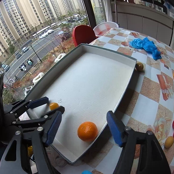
How far would I have to move to get from the wall at pixel (124, 92) to the spot at pixel (98, 49) in a straight line? Use a full sentence.
The spot at pixel (98, 49) lies at a distance from the wall at pixel (124, 92) of about 0.179 meters.
Which has the lower depth value, the dark fruit at pixel (139, 66) or the wall at pixel (124, 92)? Use a full sentence.
Depth-wise, of the dark fruit at pixel (139, 66) and the wall at pixel (124, 92), the nearer is the wall.
Could you check which is nearer to the camera, the spot at pixel (50, 106) or the bigger orange at pixel (87, 131)? Use a full sentence.
Looking at the spot at pixel (50, 106) and the bigger orange at pixel (87, 131), what sits nearer the lens is the bigger orange at pixel (87, 131).
Distance between the dark fruit at pixel (139, 66) and the bigger orange at pixel (87, 131) please
Use a full sentence.
As the crow flies, the dark fruit at pixel (139, 66) to the bigger orange at pixel (87, 131) is 0.216 meters.
Could you estimate how far the spot at pixel (102, 54) is from the camera? Use a full sentence.
Along the camera's viewing axis, the spot at pixel (102, 54) is 0.263 meters out.
Compute the depth of the spot at pixel (153, 100) in camera coordinates. Tell me briefly.
The spot at pixel (153, 100) sits 0.152 meters from the camera.
